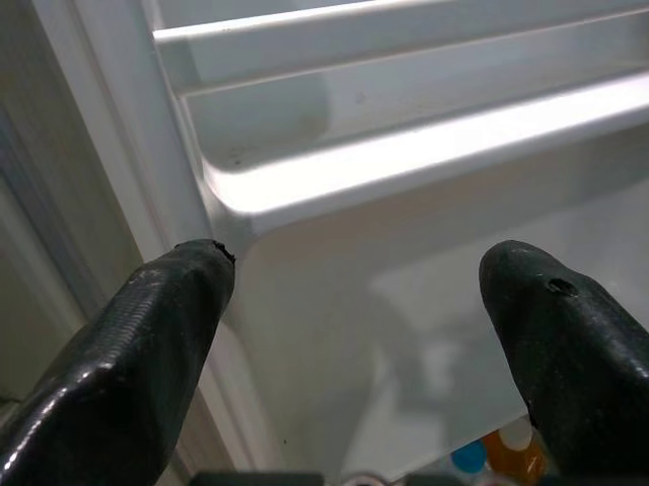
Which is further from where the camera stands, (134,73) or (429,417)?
(429,417)

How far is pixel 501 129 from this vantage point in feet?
0.53

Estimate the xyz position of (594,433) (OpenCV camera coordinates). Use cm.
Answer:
(4.2, 3.0, 6.4)

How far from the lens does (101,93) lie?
0.11 m

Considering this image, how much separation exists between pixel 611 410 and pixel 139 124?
0.12 m

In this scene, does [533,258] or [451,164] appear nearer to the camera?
[533,258]

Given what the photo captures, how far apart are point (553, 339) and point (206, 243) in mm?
78

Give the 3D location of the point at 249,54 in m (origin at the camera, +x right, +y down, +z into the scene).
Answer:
(-0.020, -0.049, 0.106)

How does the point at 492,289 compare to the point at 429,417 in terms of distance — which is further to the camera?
the point at 429,417

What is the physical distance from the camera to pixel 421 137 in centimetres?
15.8

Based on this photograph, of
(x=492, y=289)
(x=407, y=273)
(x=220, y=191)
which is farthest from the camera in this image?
(x=407, y=273)

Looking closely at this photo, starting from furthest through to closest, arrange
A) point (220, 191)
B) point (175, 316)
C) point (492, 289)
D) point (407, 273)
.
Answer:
point (407, 273), point (220, 191), point (492, 289), point (175, 316)

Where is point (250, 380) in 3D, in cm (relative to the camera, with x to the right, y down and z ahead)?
(-3.4, 6.1, 18.3)

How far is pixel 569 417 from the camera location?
7.0 centimetres

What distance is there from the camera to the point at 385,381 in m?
0.26

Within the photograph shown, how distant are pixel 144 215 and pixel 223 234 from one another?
0.03m

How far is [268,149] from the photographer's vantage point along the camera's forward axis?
157 mm

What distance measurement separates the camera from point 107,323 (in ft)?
0.21

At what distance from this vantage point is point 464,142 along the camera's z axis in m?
0.15

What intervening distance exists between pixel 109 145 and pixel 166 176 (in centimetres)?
2.7

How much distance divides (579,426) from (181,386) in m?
0.07

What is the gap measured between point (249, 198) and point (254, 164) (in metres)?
0.03

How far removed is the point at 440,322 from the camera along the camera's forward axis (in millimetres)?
252
